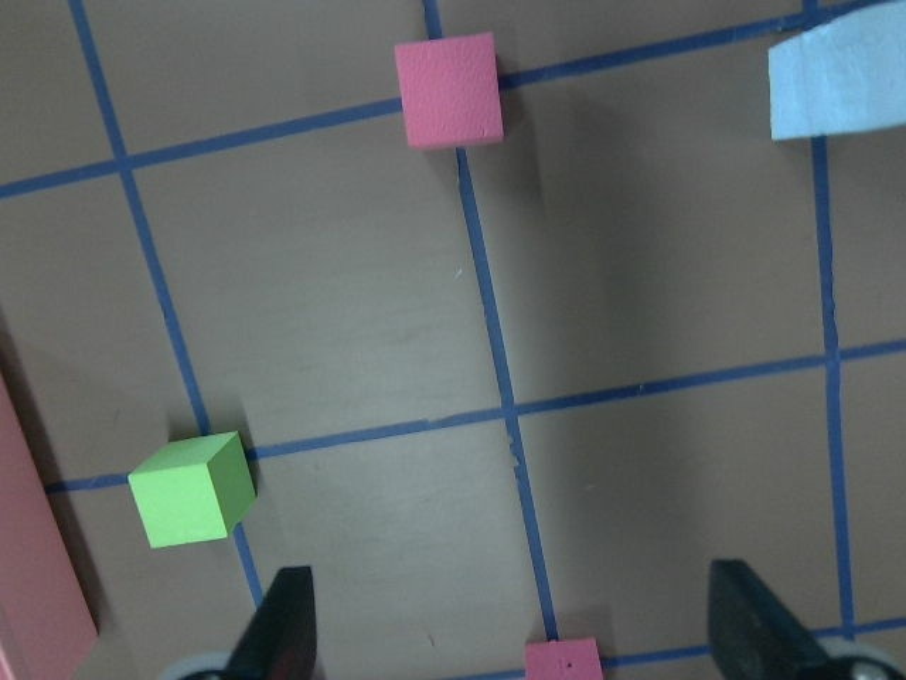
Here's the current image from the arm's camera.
**Question:** Break down the path from the hand to the block located at (448, 77) into its three gripper-frame parts.
(A) left by 2 cm / up by 19 cm / forward by 26 cm
(B) left by 2 cm / down by 19 cm / forward by 26 cm
**Answer:** (A) left by 2 cm / up by 19 cm / forward by 26 cm

**Question:** Break down the path from the hand to the pink cube located at (571, 659) into its three gripper-frame parts.
(A) left by 8 cm / down by 24 cm / forward by 35 cm
(B) right by 8 cm / up by 24 cm / forward by 35 cm
(C) right by 8 cm / down by 24 cm / forward by 35 cm
(D) left by 8 cm / up by 24 cm / forward by 35 cm
**Answer:** (C) right by 8 cm / down by 24 cm / forward by 35 cm

